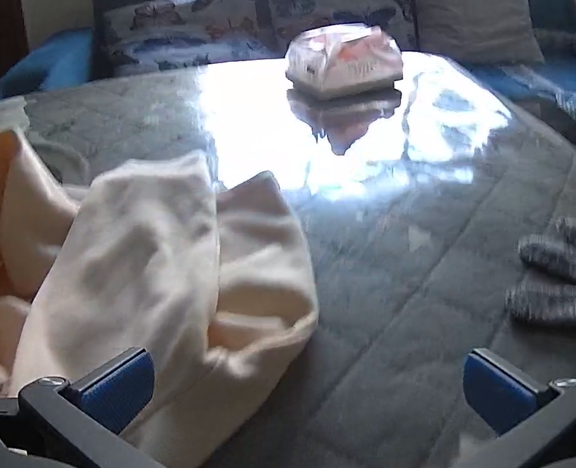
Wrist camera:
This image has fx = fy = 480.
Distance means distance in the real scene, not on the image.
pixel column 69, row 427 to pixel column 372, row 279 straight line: 21.9 cm.
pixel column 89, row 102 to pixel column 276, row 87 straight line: 23.8 cm.
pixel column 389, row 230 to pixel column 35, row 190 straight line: 22.7 cm.
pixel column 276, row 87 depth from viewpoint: 55.0 cm.
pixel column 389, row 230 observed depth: 31.0 cm.
